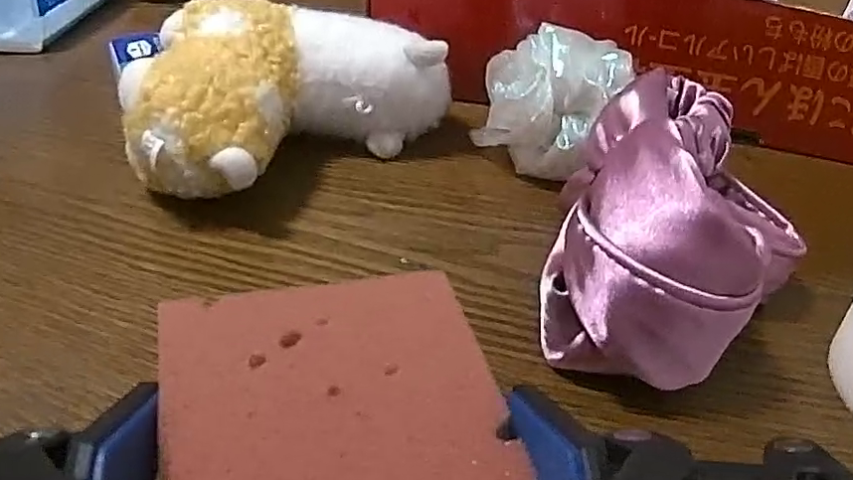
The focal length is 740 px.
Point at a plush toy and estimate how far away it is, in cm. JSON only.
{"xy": [278, 93], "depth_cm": 26.6}
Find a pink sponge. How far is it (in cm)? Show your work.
Position in the image: (328, 431)
Opposite edges: (160, 451), (516, 442)
Span in pixels = sqrt((516 - 160)**2 + (451 - 442)**2) = 356 px
Physical span ~ 6.2 cm
Depth = focal length * physical span / span in pixels = 740 * 6.2 / 356 = 12.9 cm
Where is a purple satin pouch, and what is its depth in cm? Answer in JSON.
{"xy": [656, 262], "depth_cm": 16.4}
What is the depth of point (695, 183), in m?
0.162
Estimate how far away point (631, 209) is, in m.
0.173
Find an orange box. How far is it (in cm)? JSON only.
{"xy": [686, 49], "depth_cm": 29.3}
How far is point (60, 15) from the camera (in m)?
0.428
